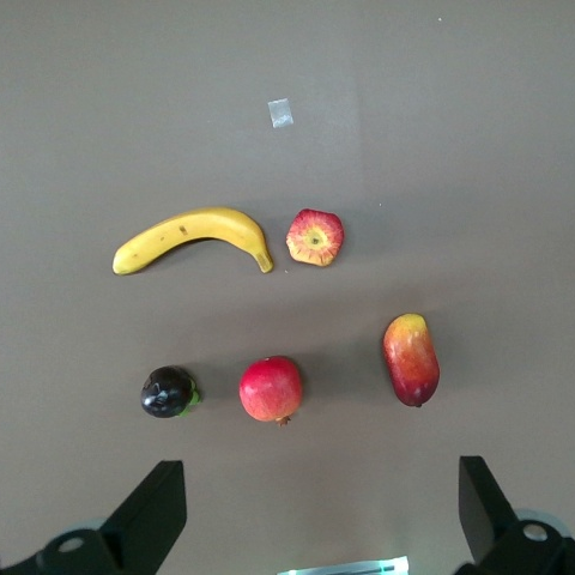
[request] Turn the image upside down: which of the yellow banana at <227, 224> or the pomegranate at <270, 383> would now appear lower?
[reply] the yellow banana
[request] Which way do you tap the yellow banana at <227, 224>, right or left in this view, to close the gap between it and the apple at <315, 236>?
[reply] right
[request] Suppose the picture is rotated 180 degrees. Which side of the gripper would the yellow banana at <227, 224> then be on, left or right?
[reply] right
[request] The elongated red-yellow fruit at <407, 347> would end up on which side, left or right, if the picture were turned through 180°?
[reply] left
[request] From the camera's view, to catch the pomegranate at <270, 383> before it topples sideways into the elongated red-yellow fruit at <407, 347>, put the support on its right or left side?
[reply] right
